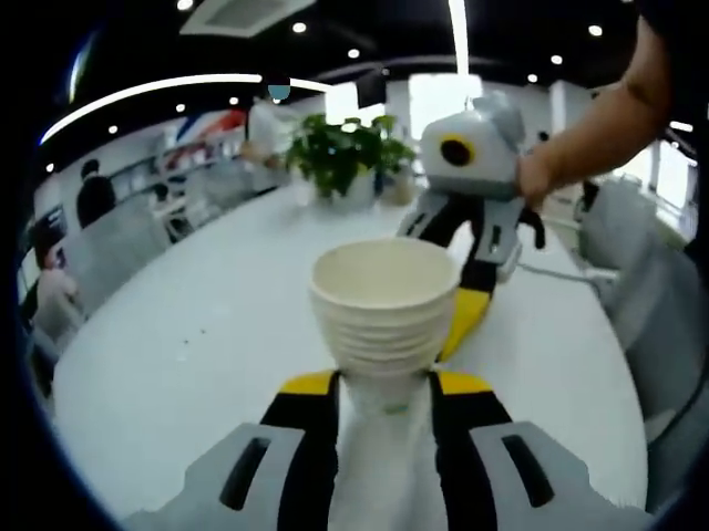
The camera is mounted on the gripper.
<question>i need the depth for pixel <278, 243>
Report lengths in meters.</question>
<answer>I'd estimate 0.519 meters.</answer>
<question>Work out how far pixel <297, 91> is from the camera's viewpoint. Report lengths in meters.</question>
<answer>It's 4.831 meters away.</answer>
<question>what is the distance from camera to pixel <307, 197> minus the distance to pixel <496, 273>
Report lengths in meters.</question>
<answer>by 0.608 meters</answer>
